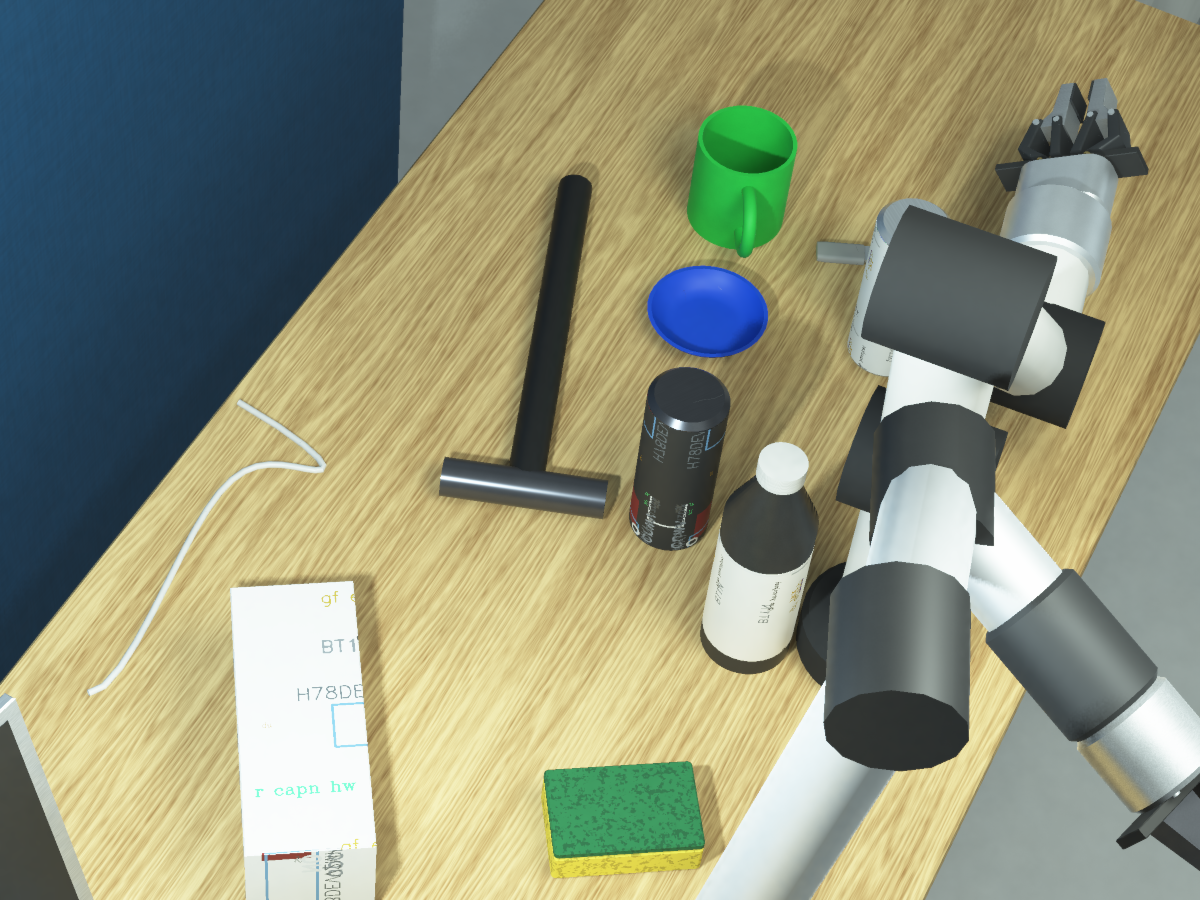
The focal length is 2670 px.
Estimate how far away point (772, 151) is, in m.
1.954
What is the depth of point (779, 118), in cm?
193.0
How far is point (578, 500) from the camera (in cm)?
176.7
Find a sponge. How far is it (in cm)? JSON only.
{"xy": [622, 819], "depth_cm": 160.8}
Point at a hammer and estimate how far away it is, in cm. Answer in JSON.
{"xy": [540, 387], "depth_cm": 182.0}
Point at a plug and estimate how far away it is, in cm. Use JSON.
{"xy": [842, 253], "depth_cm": 194.6}
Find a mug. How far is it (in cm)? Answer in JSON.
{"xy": [741, 177], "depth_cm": 189.2}
